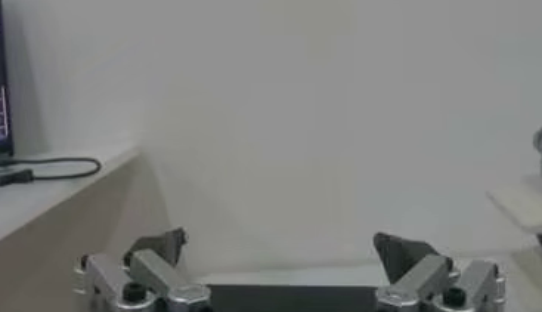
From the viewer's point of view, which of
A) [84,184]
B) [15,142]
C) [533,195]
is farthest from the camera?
[15,142]

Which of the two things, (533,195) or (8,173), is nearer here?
(533,195)

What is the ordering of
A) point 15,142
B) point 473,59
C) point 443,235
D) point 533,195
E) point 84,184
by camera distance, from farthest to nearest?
point 15,142
point 443,235
point 473,59
point 84,184
point 533,195

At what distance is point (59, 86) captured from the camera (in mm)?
732

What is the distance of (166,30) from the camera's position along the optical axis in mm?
686

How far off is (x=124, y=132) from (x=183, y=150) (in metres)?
0.10

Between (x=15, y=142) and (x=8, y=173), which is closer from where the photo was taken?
(x=8, y=173)

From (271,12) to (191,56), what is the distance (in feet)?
0.43

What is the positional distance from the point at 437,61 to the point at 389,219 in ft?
0.73

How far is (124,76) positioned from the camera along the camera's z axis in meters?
0.71

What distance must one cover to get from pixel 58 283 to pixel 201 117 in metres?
0.37

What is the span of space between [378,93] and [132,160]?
375 mm

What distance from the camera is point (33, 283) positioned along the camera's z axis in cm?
80.7

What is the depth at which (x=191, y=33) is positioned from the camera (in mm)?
680

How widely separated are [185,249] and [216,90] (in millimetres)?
245

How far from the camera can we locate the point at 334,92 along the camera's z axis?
2.164 feet

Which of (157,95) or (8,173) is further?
(157,95)

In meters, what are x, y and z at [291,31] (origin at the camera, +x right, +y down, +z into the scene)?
(0.028, -0.170, 0.654)

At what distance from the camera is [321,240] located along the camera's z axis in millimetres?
703

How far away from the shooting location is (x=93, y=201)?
75.7 cm

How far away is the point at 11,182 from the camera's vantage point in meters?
0.55

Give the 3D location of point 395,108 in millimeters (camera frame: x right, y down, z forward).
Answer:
(165, -64, 650)

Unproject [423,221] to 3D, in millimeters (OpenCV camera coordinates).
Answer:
(206, 87, 671)
